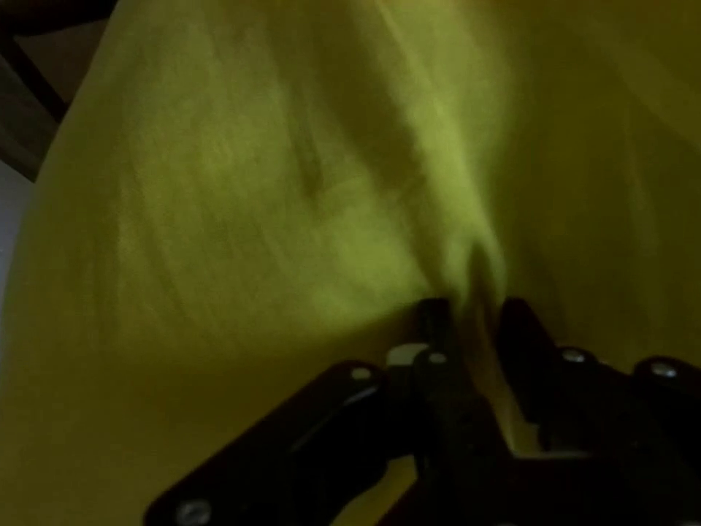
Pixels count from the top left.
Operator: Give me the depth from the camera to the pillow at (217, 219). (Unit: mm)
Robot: 148 millimeters
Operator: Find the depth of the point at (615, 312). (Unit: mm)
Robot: 143 millimeters
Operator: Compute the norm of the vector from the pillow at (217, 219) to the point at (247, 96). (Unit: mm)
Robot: 33 millimeters
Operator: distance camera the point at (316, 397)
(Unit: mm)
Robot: 111 millimeters
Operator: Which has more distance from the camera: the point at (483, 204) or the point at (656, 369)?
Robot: The point at (483, 204)
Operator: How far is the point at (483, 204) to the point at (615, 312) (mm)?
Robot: 48 millimeters
